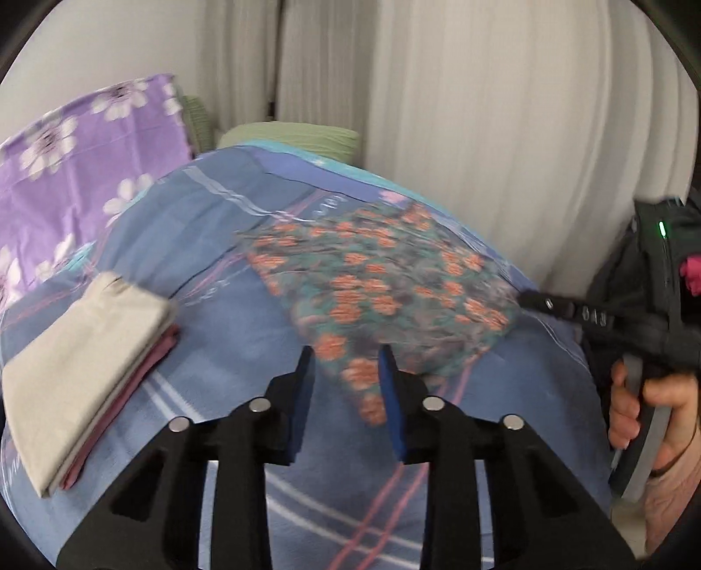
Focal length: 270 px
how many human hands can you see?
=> There is one hand in view.
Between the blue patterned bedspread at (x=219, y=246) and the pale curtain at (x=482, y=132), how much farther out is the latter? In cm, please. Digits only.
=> 21.4
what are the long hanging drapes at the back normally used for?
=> covering a window
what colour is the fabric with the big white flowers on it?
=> purple
